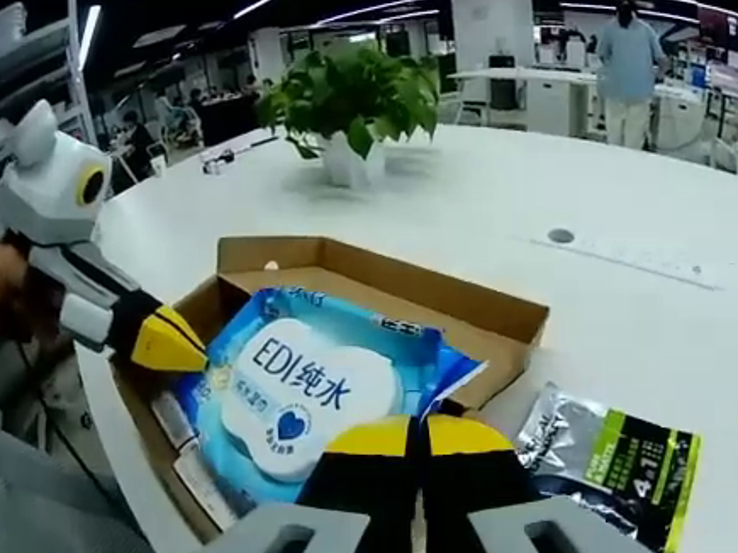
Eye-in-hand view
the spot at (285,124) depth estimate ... 649 millimeters
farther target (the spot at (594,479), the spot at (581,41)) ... the spot at (581,41)
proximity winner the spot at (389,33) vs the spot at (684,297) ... the spot at (684,297)
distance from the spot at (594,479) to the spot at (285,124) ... 719 millimeters
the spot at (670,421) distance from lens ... 204 millimeters
